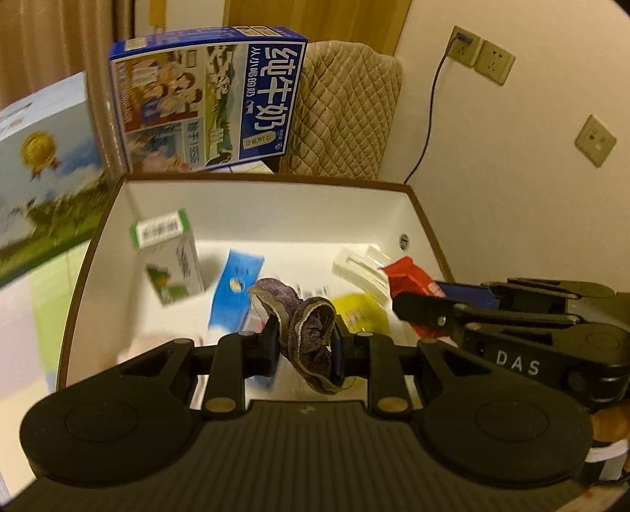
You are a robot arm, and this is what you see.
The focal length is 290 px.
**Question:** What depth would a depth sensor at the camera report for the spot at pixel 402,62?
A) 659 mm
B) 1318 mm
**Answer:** A

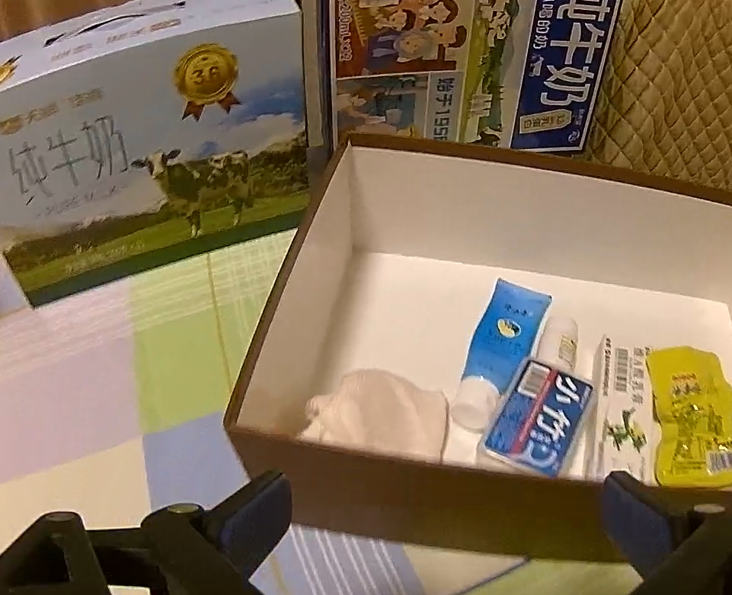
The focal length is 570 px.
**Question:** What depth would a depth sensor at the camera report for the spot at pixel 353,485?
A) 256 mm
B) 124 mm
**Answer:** A

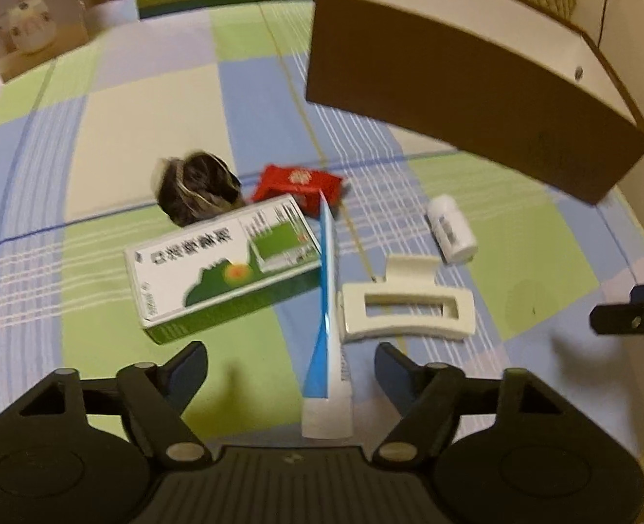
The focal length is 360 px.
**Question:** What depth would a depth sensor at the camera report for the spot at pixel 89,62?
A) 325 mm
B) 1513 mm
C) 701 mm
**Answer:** A

